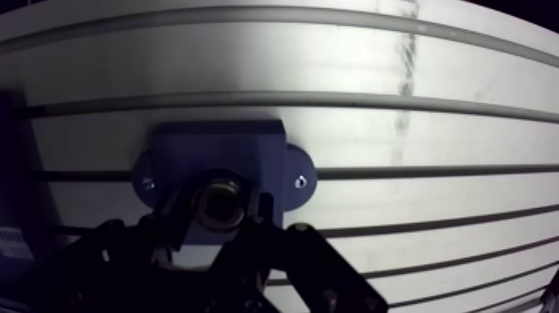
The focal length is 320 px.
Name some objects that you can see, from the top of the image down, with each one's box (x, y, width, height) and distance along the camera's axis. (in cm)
blue mounting block: [132, 120, 185, 124]; 17.4 cm
round metal nut: [193, 180, 52, 53]; 17.7 cm

